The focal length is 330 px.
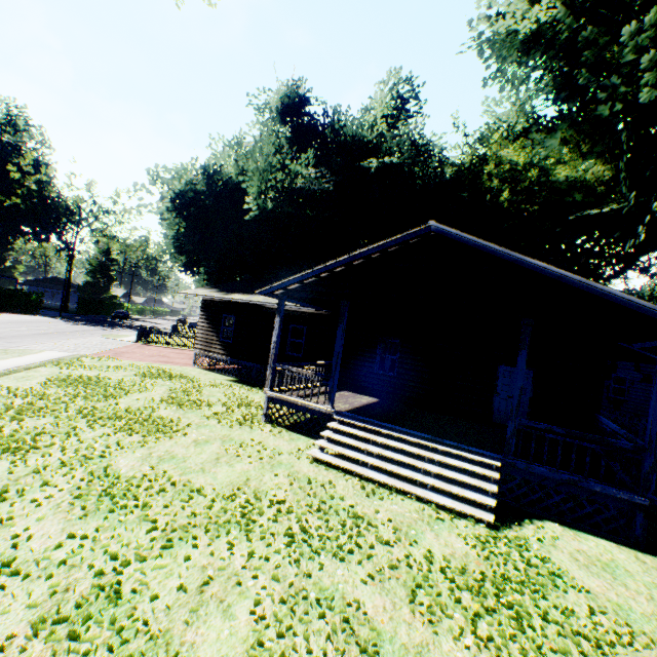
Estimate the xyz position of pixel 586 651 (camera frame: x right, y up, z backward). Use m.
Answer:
(3.21, -4.02, -4.09)

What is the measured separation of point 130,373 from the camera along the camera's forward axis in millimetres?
16125

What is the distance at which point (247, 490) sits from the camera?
6.71 m

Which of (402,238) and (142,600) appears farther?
(402,238)

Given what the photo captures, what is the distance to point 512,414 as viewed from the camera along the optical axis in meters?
7.94

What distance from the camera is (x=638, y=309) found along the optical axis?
21.6 ft

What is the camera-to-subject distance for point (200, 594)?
4051 millimetres

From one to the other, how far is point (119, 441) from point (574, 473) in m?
11.0

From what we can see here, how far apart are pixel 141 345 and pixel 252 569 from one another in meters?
27.0

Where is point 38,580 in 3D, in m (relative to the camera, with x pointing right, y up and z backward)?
(-3.45, -3.00, -3.91)

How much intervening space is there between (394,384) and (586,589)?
31.1 feet

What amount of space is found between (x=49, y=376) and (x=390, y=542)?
14.5 metres

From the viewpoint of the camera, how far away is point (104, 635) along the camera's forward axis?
338 centimetres

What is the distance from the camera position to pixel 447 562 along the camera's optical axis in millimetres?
5383

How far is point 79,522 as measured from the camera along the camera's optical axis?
5020 mm

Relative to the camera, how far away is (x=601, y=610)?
4758mm

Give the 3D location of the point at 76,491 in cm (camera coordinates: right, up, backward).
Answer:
(-444, -287, -579)

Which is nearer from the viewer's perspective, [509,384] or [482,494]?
[482,494]

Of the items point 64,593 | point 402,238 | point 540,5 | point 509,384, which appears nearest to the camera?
point 64,593

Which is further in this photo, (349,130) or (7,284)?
(7,284)

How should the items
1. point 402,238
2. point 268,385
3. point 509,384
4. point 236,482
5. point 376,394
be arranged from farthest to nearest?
point 376,394, point 509,384, point 268,385, point 402,238, point 236,482

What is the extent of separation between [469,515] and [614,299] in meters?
5.43

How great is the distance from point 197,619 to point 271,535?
5.79 feet
